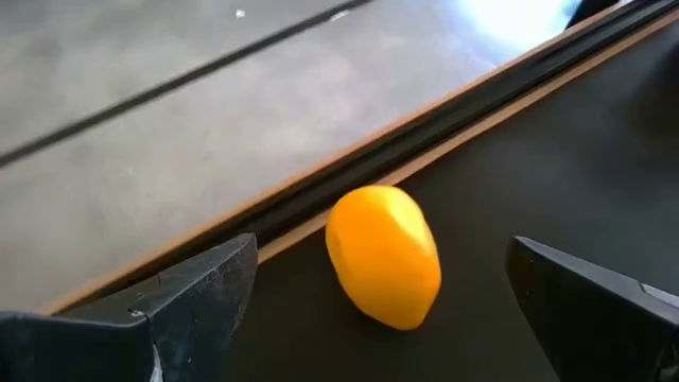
the yellow lemon distance to camera: 166 millimeters
the yellow lemon width (real): 50 millimeters
length of the yellow lemon: 75 millimeters
